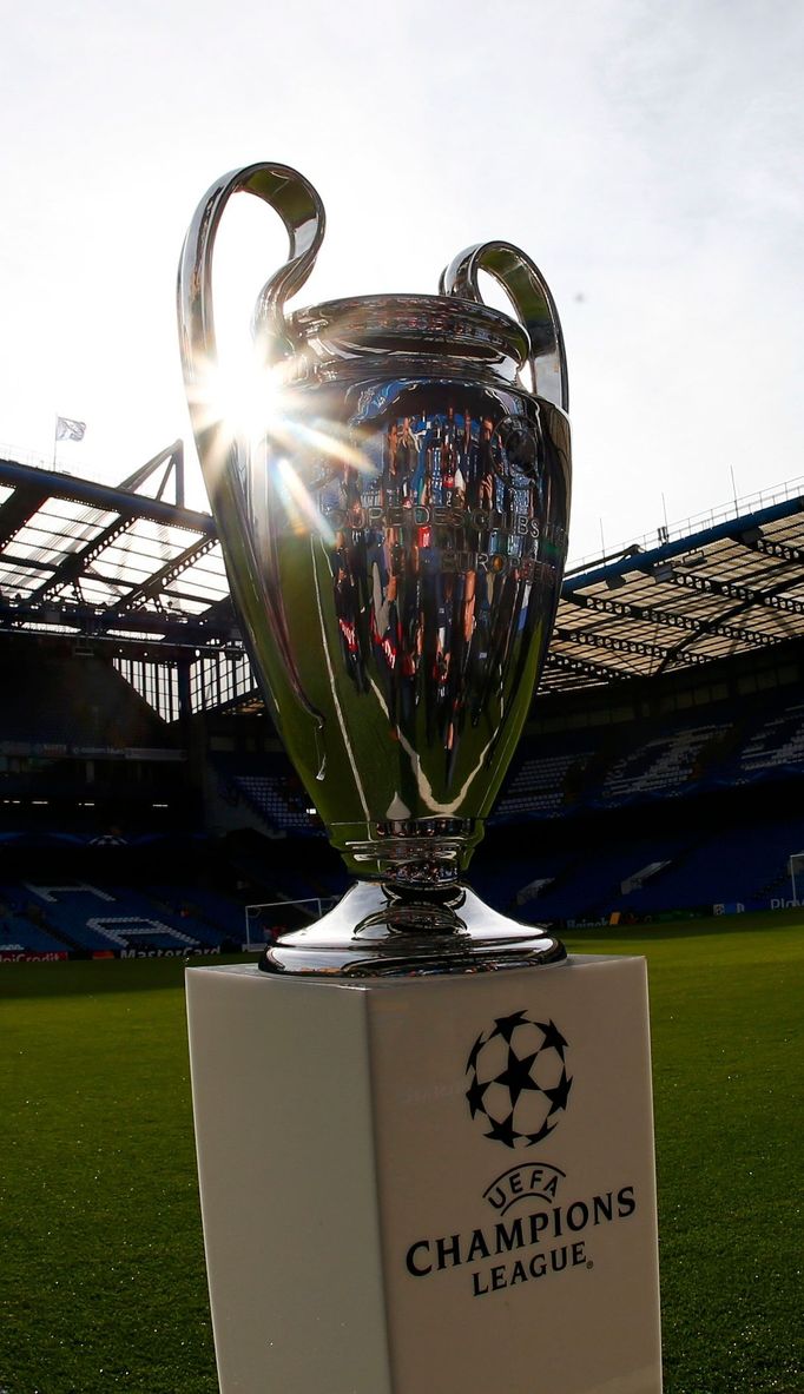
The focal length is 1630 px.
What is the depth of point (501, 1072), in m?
1.348
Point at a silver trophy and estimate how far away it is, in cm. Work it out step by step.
Location: (390, 565)
Edge pixels: (290, 169), (429, 972)
Size in the image = sqrt((429 - 290)**2 + (972 - 169)**2) = 815 px
Real size ~ 70.7 cm
Distance = focal length * real size / size in the image = 1630 * 70.7 / 815 = 141.4 cm
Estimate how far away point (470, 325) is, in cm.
145.0
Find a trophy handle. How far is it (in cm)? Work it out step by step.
Location: (274, 348)
Edge pixels: (244, 167), (320, 774)
Size in the image = sqrt((320 - 244)**2 + (774 - 167)**2) = 612 px
Real size ~ 54.4 cm
Distance = focal length * real size / size in the image = 1630 * 54.4 / 612 = 144.9 cm
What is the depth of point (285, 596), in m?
1.409
